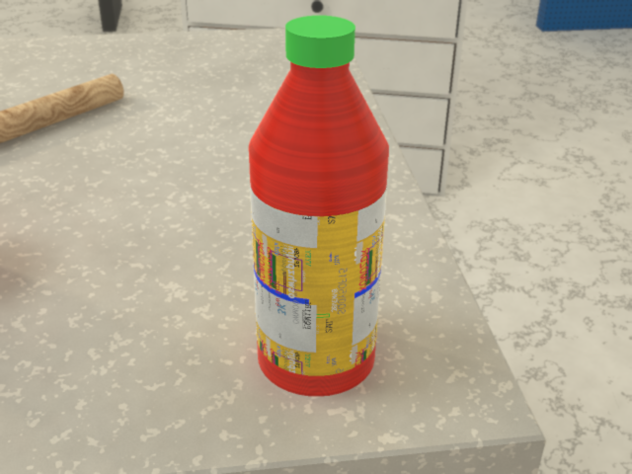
Question: Along the viewing direction, how far away is the spot at column 243, row 236?
Answer: The camera is separated from the spot at column 243, row 236 by 0.532 m.

Question: Distance of the bottle at column 318, row 217 relative to the spot at column 579, row 154?
Answer: Straight-line distance, the spot at column 579, row 154 to the bottle at column 318, row 217: 1.982 m.

Question: What's the z-distance of the bottle at column 318, row 217 from the camera?
Answer: Relative to the camera, the bottle at column 318, row 217 sits at a depth of 0.343 m.

Question: What's the depth of the spot at column 264, row 430 in this frame?
Answer: The z-distance from the camera to the spot at column 264, row 430 is 0.385 m.

